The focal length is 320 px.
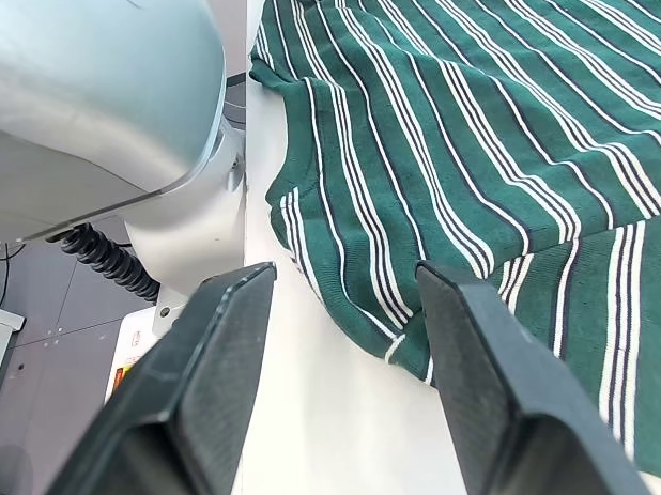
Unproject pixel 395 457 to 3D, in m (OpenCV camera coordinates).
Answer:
(0.023, 0.073, 0.110)

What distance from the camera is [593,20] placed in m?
0.20

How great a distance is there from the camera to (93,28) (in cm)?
9.8

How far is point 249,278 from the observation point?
82 mm

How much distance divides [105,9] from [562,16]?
253mm

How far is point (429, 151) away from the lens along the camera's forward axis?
16.8 cm

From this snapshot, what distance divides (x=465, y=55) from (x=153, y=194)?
20.4 centimetres

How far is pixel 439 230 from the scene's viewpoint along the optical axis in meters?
0.14

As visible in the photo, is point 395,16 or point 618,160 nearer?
point 618,160

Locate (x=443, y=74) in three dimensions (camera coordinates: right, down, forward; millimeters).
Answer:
(67, -102, 196)

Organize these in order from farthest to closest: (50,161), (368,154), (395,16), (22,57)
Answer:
(395,16)
(368,154)
(50,161)
(22,57)

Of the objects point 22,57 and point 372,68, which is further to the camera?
point 372,68

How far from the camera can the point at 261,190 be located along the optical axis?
19.1cm

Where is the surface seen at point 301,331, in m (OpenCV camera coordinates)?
(-0.013, 0.038, 0.146)

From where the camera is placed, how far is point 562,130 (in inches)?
6.17

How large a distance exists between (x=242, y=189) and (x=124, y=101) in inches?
3.70

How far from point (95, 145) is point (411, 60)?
0.594 ft

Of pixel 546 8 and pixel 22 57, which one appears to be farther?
pixel 546 8

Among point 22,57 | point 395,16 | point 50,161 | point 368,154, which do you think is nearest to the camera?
point 22,57

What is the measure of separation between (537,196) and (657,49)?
0.13 m

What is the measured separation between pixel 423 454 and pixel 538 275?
0.251ft

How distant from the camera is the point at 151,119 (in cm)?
12.0

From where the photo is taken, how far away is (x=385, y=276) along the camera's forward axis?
12.5 centimetres
